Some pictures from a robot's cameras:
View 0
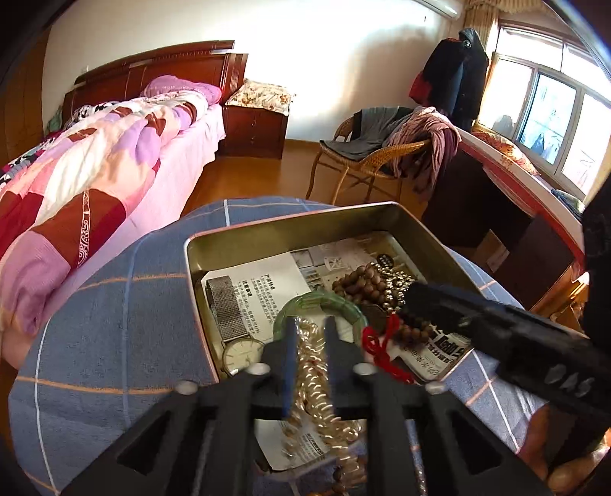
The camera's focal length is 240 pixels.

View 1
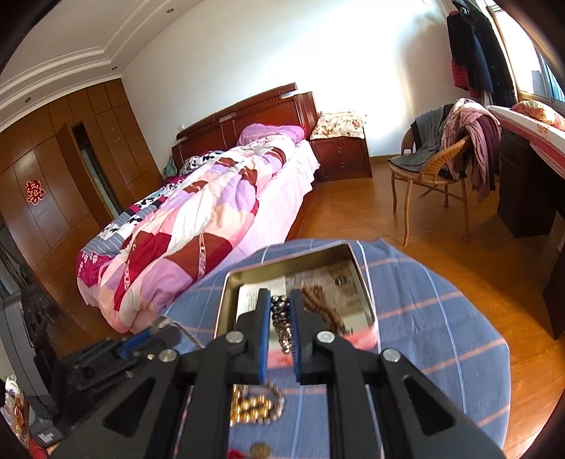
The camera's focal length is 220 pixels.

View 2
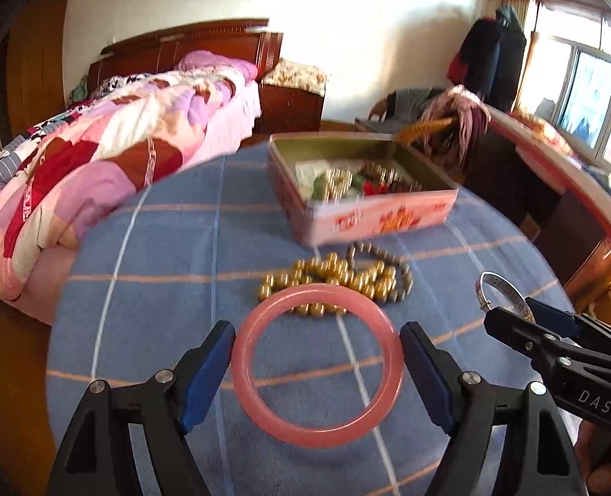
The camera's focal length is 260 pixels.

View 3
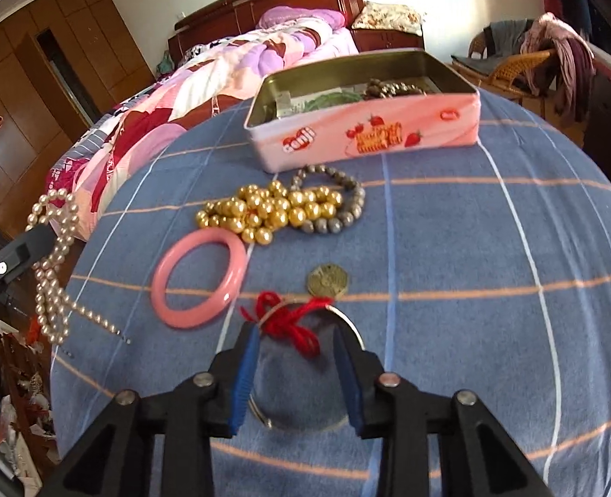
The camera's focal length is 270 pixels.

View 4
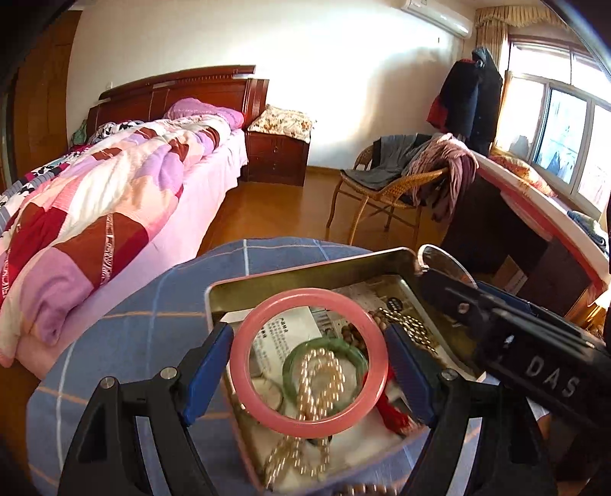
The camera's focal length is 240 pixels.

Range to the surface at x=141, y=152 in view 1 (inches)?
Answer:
Roughly 112.0 inches
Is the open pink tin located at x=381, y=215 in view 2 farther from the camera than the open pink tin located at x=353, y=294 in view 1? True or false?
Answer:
False
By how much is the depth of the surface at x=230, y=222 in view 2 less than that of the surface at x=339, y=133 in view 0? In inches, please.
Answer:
38.5 inches
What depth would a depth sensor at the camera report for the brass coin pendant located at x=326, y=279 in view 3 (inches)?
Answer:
Roughly 5.8 inches
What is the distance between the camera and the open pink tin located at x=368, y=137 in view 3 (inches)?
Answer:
Roughly 7.5 inches
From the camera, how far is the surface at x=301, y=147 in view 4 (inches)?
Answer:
Roughly 69.1 inches
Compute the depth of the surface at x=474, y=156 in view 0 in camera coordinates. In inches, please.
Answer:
Roughly 39.0 inches
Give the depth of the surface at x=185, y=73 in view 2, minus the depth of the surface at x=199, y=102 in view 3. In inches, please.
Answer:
26.3 inches
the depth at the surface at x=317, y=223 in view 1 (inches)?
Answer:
Roughly 62.8 inches
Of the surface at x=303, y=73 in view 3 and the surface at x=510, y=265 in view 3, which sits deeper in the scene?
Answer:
The surface at x=303, y=73 in view 3
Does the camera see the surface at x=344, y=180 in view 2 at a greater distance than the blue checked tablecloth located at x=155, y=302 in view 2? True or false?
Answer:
True
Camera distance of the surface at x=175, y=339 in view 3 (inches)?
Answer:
Roughly 5.8 inches
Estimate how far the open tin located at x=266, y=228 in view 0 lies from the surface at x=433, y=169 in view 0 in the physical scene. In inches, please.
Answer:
Roughly 37.2 inches
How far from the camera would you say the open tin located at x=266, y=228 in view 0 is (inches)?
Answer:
Roughly 6.8 inches
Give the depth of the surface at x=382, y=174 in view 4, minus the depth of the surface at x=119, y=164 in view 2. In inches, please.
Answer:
29.1 inches
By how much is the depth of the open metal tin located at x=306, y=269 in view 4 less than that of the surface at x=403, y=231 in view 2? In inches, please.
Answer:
3.0 inches
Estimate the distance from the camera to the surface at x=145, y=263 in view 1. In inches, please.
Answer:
Roughly 31.0 inches
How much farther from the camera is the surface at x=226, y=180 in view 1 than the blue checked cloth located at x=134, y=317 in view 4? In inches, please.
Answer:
32.2 inches
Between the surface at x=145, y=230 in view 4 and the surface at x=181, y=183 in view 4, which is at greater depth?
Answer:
The surface at x=181, y=183 in view 4
